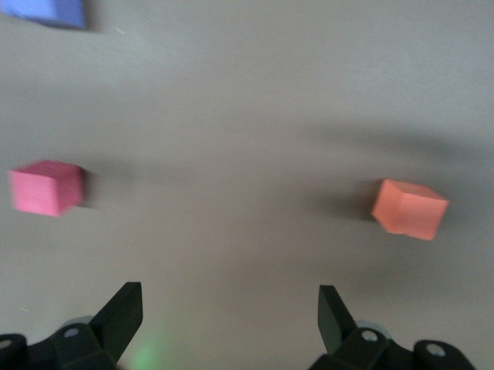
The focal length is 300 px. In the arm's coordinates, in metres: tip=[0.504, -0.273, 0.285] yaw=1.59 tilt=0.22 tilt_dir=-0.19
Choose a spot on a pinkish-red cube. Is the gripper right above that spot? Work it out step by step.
Pinkish-red cube: pixel (45, 188)
Spot straight below the gripper: (251, 170)
Gap right in the picture ~ -0.279 m
Gap up in the picture ~ -0.008 m
Picture right, in the arm's axes = (cos(yaw), sin(yaw)) = (cos(1.59), sin(1.59)) = (-0.019, 1.000)
Picture up, in the arm's axes = (-sin(yaw), cos(yaw)) = (-1.000, -0.019)
Move = gap right * picture right + gap up * picture up = -0.279 * (-0.019, 1.000) + (-0.008) * (-1.000, -0.019) = (0.013, -0.279) m
Goal = tip + move = (0.504, -0.273) + (0.013, -0.279) = (0.517, -0.552) m
Distance to move = sqrt(0.013**2 + (-0.279)**2) = 0.279 m
Lined up (within 0.02 m)? 0.279 >= 0.02, so no
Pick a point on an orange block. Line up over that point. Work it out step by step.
Orange block: pixel (410, 207)
Spot straight below the gripper: (251, 170)
Gap right in the picture ~ 0.209 m
Gap up in the picture ~ -0.038 m
Picture right, in the arm's axes = (cos(yaw), sin(yaw)) = (cos(1.59), sin(1.59)) = (-0.019, 1.000)
Picture up, in the arm's axes = (-sin(yaw), cos(yaw)) = (-1.000, -0.019)
Move = gap right * picture right + gap up * picture up = 0.209 * (-0.019, 1.000) + (-0.038) * (-1.000, -0.019) = (0.034, 0.210) m
Goal = tip + move = (0.504, -0.273) + (0.034, 0.210) = (0.538, -0.063) m
Distance to move = sqrt(0.034**2 + 0.210**2) = 0.213 m
Lined up before the move (within 0.02 m)? 0.213 >= 0.02, so no
